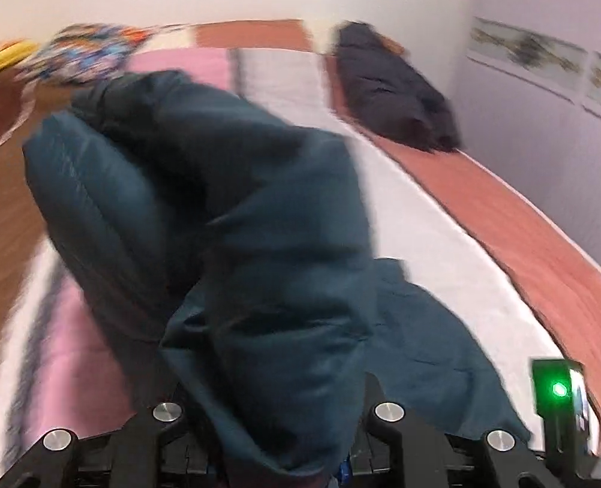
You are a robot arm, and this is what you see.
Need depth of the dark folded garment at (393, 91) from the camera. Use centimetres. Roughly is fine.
108 cm
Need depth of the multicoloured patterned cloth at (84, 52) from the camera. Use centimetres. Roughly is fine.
95 cm
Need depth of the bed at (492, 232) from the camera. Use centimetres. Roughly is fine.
68 cm
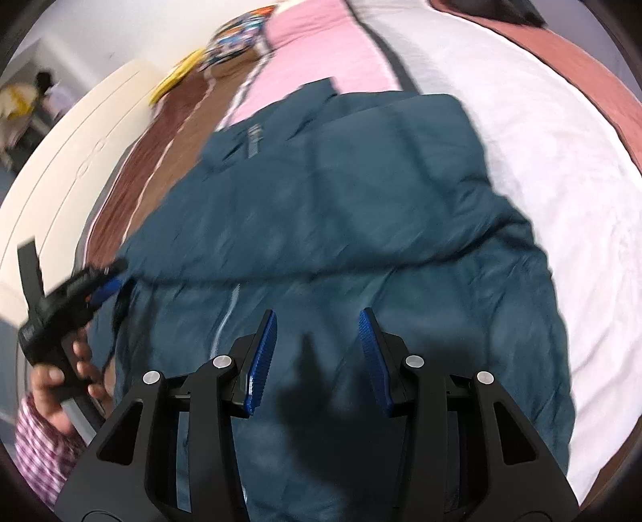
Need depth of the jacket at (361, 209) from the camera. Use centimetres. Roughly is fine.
18 cm
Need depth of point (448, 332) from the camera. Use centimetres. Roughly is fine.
13 cm
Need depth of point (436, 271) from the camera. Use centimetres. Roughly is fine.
15 cm
